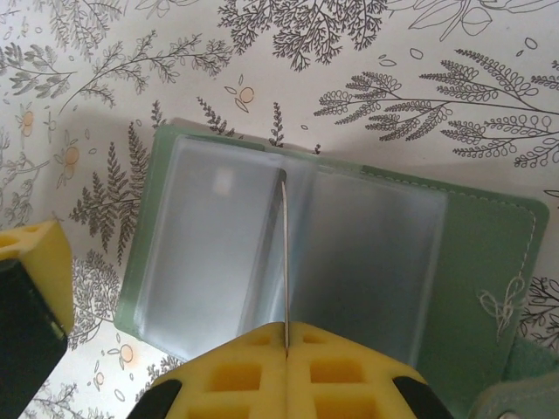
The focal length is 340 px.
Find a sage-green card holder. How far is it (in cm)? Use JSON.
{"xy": [441, 253], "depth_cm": 11.4}
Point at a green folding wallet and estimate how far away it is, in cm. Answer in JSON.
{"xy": [492, 235], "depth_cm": 10.9}
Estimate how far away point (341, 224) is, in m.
0.130
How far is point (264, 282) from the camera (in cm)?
14.4
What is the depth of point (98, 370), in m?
0.185
